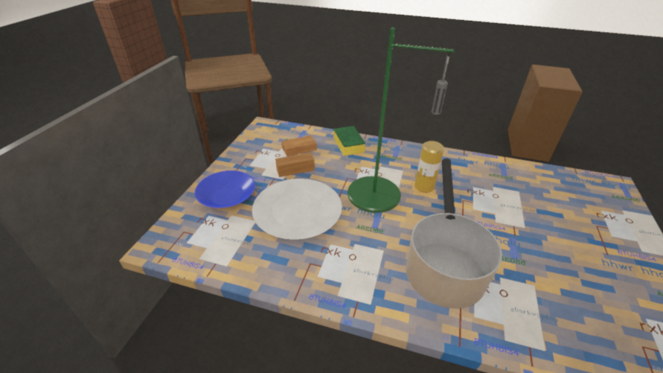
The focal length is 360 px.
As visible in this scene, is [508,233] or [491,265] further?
[508,233]

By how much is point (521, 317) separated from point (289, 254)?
477 millimetres

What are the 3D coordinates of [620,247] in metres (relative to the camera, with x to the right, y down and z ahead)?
(0.660, 0.140, 0.818)

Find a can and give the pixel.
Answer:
(428, 166)

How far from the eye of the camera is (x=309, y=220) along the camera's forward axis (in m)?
0.87

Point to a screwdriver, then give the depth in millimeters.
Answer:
[440, 91], 618 millimeters

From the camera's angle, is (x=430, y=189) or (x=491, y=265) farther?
(x=430, y=189)

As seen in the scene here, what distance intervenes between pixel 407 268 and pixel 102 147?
2.911 ft

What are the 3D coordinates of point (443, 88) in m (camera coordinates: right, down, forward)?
(0.192, -0.168, 0.613)

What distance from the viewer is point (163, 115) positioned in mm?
1214

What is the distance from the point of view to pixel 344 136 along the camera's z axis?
3.630 feet

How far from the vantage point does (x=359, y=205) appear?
0.90 metres

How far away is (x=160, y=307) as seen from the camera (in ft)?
4.47

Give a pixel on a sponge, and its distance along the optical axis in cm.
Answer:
(349, 141), 108.7 cm

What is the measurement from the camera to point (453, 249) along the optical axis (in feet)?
2.64

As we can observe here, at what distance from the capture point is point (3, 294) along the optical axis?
139.8 cm

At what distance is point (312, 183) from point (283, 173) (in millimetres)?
96

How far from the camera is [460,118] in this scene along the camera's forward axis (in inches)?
100.11

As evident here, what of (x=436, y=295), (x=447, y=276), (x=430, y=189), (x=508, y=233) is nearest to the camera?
(x=447, y=276)

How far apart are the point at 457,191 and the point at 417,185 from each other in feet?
0.36

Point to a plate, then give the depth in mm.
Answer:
[297,208], 900 mm
